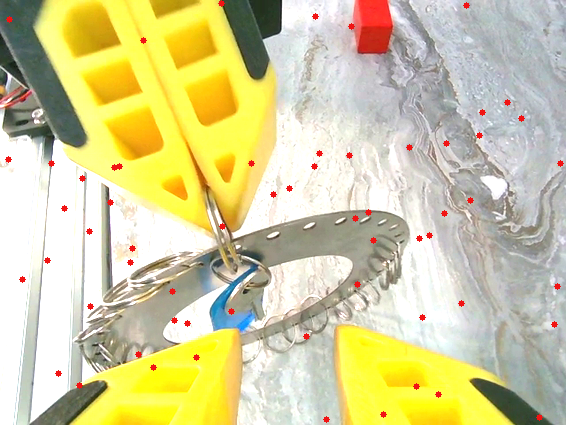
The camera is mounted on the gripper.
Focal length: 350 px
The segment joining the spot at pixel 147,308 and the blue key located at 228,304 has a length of one inch.
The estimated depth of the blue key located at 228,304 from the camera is five inches.
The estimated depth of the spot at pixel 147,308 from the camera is four inches.
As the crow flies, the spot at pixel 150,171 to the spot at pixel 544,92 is fourteen inches.
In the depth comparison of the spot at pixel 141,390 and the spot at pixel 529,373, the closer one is the spot at pixel 141,390.
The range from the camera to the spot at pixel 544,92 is twelve inches.
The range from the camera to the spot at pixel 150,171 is three inches.
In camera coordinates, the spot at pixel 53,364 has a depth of eight inches.
